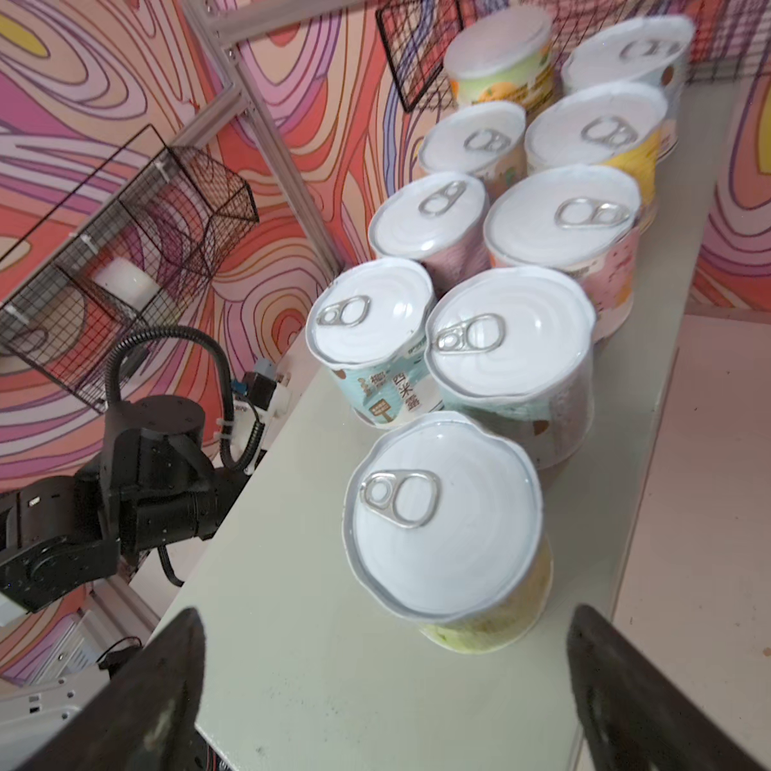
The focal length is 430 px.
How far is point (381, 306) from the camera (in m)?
0.237
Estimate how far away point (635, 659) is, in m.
0.074
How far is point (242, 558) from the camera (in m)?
0.253
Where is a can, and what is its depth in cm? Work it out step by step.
Position in the image: (444, 512)
Edges: (398, 615), (515, 444)
Apparent size = sqrt((515 - 398)^2 + (615 - 444)^2) = 207 px
True size ≈ 7.0 cm
Depth = focal length * true size / apparent size = 430 * 7.0 / 207 = 14.5 cm
